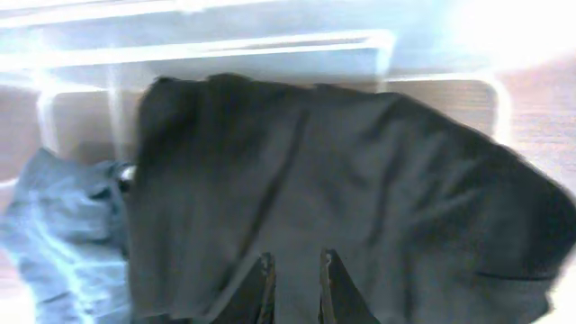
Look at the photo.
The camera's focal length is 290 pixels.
<question>Find a black garment and give the pixel.</question>
<answer>(x=342, y=180)</answer>
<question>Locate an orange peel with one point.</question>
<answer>The camera can't see the orange peel from here.</answer>
